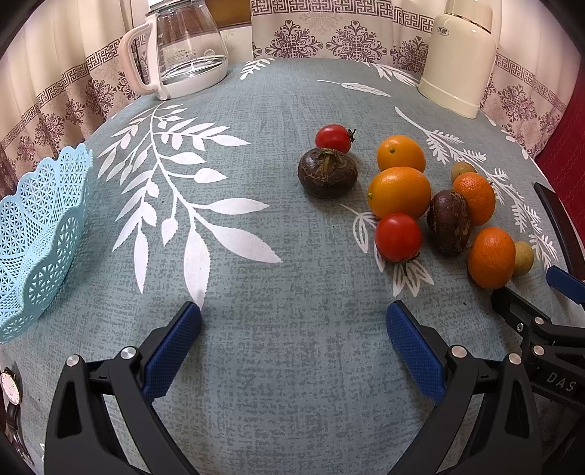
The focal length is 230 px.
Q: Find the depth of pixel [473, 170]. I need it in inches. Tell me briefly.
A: Somewhere near 5.7 inches.
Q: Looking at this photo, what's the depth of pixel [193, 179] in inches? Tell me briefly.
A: 6.7 inches.
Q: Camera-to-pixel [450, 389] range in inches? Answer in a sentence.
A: That's 1.8 inches.
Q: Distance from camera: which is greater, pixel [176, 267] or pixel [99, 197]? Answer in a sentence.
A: Pixel [99, 197] is more distant.
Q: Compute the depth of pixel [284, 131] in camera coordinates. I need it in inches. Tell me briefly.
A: Maybe 8.1 inches.
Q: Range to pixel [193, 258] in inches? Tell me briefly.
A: Approximately 5.1 inches.
